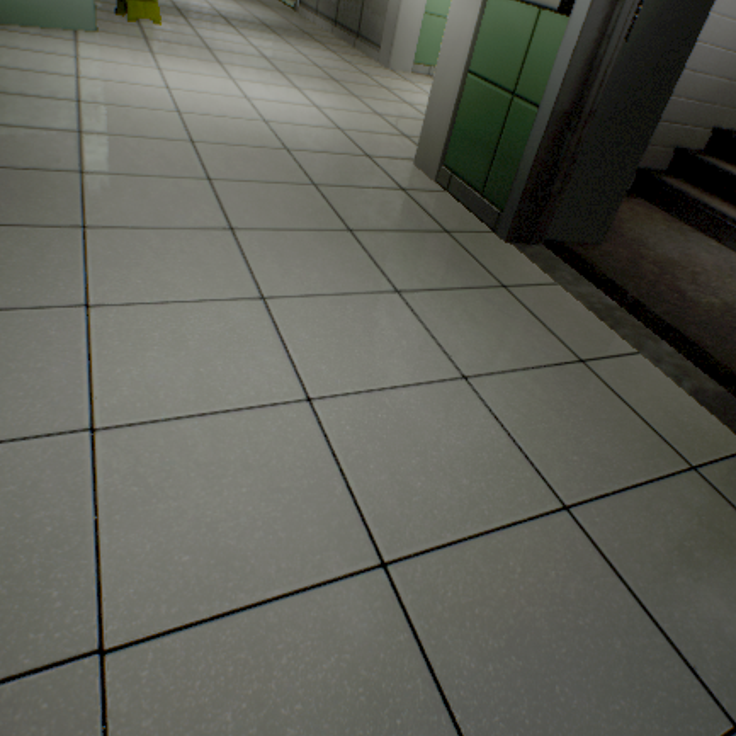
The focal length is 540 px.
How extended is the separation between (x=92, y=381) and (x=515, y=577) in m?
1.09

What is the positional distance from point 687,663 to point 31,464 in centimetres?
138

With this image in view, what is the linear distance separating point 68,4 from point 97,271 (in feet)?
11.5

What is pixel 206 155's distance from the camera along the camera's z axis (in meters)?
2.72

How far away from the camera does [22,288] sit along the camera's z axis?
1.62 m

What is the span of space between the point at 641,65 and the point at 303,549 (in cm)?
239

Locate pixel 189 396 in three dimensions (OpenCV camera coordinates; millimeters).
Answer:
(-439, 67, 1404)

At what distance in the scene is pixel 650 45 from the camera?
2158mm

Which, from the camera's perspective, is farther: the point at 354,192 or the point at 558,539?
the point at 354,192

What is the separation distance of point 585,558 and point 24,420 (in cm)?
128

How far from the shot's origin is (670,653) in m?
1.08

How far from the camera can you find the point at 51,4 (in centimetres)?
391

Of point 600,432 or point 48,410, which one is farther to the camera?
point 600,432

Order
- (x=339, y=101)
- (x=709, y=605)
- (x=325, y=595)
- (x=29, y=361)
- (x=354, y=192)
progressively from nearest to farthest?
(x=325, y=595)
(x=709, y=605)
(x=29, y=361)
(x=354, y=192)
(x=339, y=101)

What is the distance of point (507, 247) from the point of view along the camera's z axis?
254 centimetres

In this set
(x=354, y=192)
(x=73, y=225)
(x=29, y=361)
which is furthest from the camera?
(x=354, y=192)

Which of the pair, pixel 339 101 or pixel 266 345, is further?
pixel 339 101

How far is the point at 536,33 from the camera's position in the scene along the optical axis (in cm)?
226

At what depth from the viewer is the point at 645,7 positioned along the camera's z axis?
2055 mm

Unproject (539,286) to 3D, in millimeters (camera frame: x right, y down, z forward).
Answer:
(747, -356, 2277)

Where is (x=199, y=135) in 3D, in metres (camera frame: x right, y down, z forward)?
(-0.89, -1.26, 2.93)

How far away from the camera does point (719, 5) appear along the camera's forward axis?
3099mm

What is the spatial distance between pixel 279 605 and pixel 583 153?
2321 millimetres
